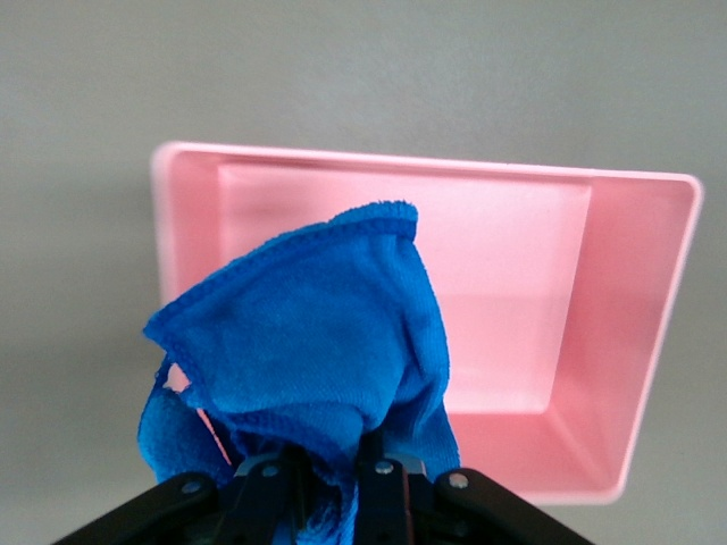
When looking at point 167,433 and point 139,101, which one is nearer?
point 167,433

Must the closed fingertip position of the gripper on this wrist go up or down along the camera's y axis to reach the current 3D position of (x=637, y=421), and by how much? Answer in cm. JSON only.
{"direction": "down", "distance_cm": 4.4}

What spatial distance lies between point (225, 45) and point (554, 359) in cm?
37.3

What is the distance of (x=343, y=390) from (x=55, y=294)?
316 mm

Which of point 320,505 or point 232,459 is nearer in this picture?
point 320,505

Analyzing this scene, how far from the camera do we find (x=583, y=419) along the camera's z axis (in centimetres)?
36.1

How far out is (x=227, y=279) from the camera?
17.2cm

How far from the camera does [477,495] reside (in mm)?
103

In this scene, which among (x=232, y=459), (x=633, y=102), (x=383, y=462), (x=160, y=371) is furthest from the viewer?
(x=633, y=102)

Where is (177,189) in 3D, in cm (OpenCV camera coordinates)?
(-11.5, -5.2, 26.6)

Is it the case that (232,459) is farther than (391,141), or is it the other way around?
(391,141)

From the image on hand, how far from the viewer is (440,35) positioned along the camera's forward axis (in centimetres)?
31.5

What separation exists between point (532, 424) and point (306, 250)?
32.2cm

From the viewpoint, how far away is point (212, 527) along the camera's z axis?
10.4 cm

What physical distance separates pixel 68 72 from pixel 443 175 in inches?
10.98

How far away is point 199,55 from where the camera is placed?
12.11 inches

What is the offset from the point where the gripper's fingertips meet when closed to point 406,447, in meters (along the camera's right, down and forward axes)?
(0.026, 0.006, 0.001)

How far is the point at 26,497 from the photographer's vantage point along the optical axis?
40.4 centimetres

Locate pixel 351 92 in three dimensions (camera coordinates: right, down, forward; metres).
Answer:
(-0.011, -0.133, 0.322)

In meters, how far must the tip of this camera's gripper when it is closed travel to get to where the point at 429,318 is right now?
0.06

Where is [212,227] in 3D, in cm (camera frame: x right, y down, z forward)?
(-11.6, -3.5, 33.2)

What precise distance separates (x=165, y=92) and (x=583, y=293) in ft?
1.18

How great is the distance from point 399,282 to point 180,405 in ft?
0.34

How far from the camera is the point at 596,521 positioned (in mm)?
463

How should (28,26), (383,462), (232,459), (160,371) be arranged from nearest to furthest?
(383,462) < (232,459) < (160,371) < (28,26)

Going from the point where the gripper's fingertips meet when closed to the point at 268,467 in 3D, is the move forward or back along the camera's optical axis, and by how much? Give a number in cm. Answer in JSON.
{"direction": "back", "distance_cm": 4.5}

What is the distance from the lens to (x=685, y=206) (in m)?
0.27
